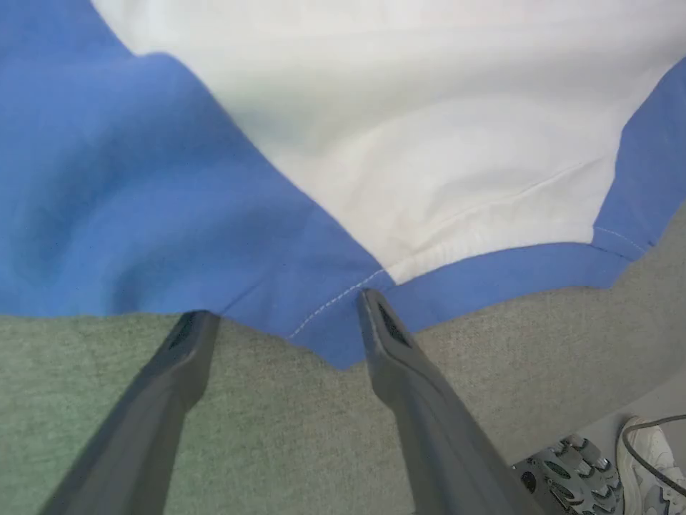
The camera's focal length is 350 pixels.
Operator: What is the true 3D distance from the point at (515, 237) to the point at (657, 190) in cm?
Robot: 10.0
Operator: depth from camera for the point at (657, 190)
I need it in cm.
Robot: 18.7
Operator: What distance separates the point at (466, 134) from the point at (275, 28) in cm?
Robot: 7.6
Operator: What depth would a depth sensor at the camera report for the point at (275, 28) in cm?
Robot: 9.9
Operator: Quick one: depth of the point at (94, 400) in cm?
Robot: 8.5
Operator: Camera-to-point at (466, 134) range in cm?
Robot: 13.3
